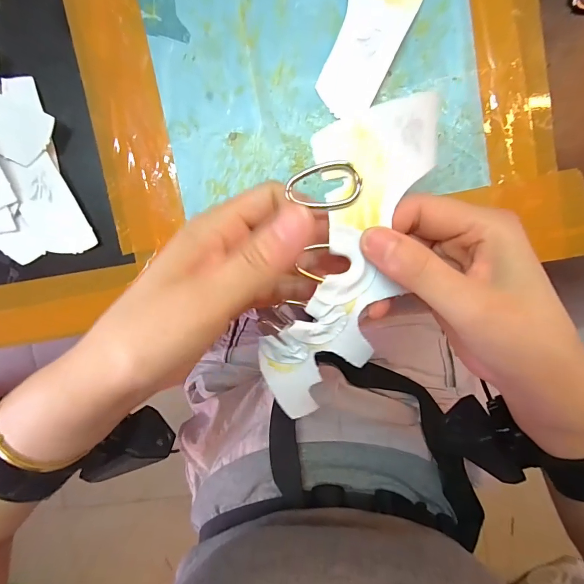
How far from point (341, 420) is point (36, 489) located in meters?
0.249

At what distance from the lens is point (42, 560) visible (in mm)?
1038

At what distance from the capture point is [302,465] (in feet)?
1.123

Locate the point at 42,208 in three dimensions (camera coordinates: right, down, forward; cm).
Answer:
(-17.2, -5.8, 25.4)

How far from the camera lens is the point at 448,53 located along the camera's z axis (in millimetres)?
230

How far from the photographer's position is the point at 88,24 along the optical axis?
244 mm

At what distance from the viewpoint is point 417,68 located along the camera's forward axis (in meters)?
0.233

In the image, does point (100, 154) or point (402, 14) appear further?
point (100, 154)

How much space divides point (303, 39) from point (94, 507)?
1372mm

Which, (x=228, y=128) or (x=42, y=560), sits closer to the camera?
(x=228, y=128)

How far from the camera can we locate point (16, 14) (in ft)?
0.824

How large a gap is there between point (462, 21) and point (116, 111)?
230mm

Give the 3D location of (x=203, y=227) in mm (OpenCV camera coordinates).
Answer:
(-40, -29, 166)

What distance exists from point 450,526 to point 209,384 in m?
0.287

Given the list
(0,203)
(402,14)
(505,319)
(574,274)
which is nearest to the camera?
(505,319)

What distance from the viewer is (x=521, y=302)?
0.153 metres

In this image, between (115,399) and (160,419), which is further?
(160,419)

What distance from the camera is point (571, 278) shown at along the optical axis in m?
0.906

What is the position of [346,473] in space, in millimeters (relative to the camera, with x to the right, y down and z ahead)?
(51, 168, 342)

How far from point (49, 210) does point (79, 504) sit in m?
1.208

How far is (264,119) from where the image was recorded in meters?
0.243

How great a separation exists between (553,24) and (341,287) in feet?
0.721

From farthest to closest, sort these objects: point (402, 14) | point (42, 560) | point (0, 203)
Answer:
point (42, 560), point (0, 203), point (402, 14)
